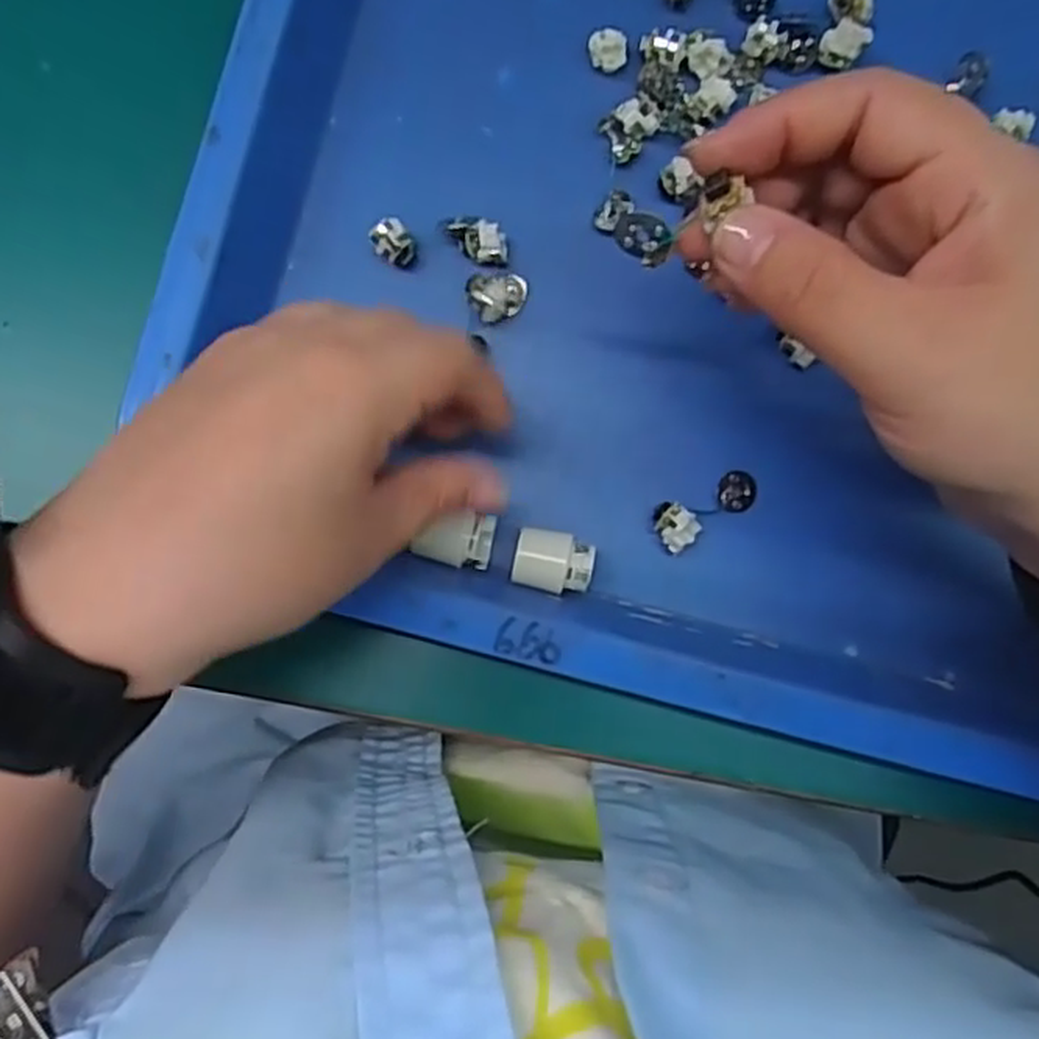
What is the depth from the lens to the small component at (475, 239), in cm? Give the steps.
Edge pixels: (444, 233), (506, 234)
Real size parallel to the image plane ~ 2.2 cm
Size in pixels = sqrt((506 - 444)**2 + (234 - 233)**2) = 62 px
Focal length ~ 890 px
Depth = focal length * real size / size in pixels = 890 * 2.2 / 62 = 31.6 cm
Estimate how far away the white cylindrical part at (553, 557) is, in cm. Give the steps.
Edge pixels: (514, 553), (594, 570)
Real size parallel to the image plane ~ 2.9 cm
Size in pixels = sqrt((594 - 514)**2 + (570 - 553)**2) = 82 px
Depth = focal length * real size / size in pixels = 890 * 2.9 / 82 = 31.5 cm
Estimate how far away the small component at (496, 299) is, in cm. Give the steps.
Edge pixels: (465, 294), (528, 294)
Real size parallel to the image plane ~ 2.2 cm
Size in pixels = 528 - 465 = 63 px
Depth = focal length * real size / size in pixels = 890 * 2.2 / 63 = 31.1 cm
